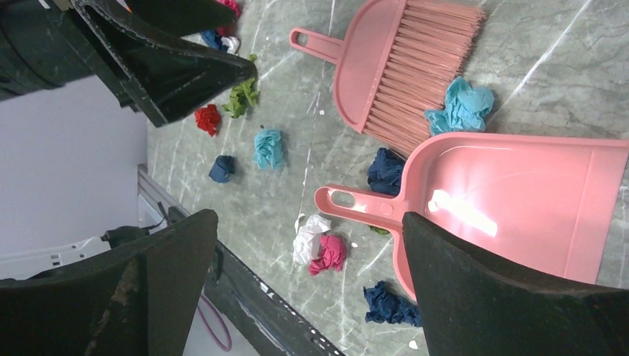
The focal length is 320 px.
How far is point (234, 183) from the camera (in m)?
0.482
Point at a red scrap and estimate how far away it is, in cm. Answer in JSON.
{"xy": [208, 114], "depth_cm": 47.3}
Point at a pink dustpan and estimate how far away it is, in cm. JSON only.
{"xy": [518, 192], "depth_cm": 22.3}
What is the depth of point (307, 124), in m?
0.359
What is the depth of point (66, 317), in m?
0.063
